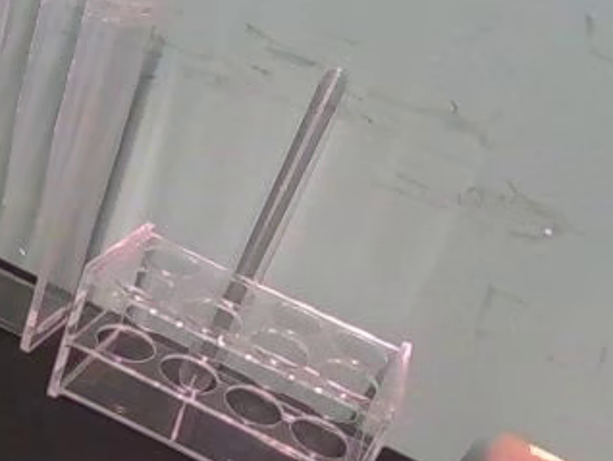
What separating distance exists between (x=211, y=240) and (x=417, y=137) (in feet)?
0.405

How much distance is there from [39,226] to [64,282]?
0.119 feet

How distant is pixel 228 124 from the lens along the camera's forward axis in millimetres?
401

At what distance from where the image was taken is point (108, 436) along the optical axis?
344 millimetres

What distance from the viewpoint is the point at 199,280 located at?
0.425 m

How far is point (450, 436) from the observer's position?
0.421 meters

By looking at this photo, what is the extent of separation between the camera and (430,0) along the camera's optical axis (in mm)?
364

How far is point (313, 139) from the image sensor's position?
39.3 centimetres

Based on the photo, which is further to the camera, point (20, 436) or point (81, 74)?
point (81, 74)

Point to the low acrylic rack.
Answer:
[226,386]

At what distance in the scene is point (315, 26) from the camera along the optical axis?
0.378m

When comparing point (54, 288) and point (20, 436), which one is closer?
point (20, 436)

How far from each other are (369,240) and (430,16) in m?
0.112

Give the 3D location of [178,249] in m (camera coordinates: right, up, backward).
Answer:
(-0.072, -0.011, -0.423)

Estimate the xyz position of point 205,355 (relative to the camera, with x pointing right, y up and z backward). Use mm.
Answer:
(-56, -70, -415)

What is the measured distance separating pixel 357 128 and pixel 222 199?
0.270ft

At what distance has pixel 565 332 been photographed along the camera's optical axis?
39.2 cm
